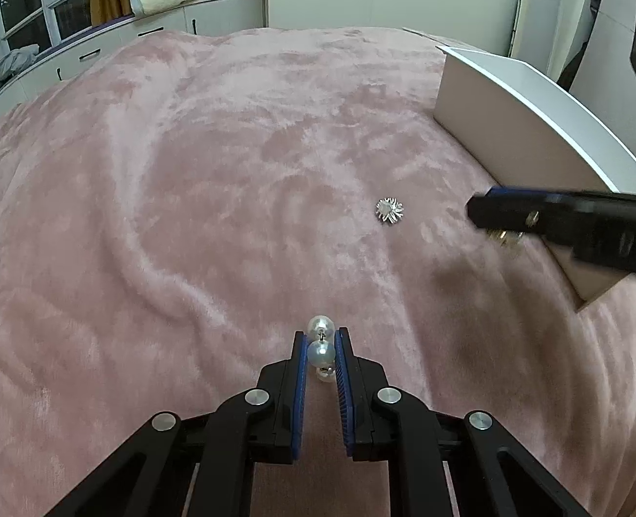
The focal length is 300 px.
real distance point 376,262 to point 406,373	3 inches.
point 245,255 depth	7 inches.
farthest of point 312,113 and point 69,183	Point 312,113.
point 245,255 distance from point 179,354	3 inches.
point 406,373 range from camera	6 inches.
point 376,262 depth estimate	8 inches.
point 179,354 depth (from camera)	5 inches.
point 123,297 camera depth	6 inches.
